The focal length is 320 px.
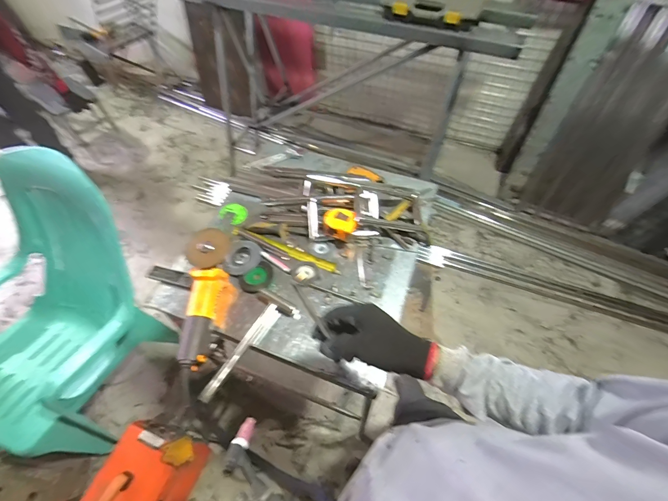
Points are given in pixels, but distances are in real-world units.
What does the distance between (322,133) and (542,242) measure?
1707 millimetres

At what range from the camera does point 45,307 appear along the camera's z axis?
4.343 feet

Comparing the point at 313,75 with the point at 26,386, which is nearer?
the point at 26,386

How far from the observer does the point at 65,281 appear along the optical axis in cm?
131.5

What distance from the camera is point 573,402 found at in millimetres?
380

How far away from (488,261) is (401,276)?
134.2cm

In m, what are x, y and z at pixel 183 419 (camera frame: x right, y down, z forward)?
(-0.635, 0.712, 1.335)

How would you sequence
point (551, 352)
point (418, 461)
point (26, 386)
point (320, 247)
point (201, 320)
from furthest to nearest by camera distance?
point (551, 352) > point (26, 386) > point (320, 247) > point (201, 320) > point (418, 461)

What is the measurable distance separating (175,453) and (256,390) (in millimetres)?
454

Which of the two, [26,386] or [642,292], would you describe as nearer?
[26,386]

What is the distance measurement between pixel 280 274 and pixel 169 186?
1.946 metres

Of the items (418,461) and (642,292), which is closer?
(418,461)

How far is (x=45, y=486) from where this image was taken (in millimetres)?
1185

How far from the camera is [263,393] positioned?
1.436m

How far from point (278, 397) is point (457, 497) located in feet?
4.226

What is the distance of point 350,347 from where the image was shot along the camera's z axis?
450 mm

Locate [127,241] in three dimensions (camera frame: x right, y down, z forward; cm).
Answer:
(-127.5, -5.5, 196.1)

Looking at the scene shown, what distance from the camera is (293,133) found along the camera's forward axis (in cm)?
251.4

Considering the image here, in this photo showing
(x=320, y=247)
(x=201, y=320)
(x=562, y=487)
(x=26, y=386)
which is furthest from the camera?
(x=26, y=386)

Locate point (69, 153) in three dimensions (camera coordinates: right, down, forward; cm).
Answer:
(-183.7, -67.6, 219.7)

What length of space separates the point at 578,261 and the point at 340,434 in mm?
1640

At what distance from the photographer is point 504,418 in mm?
419

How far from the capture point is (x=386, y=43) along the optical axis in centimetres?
201.4
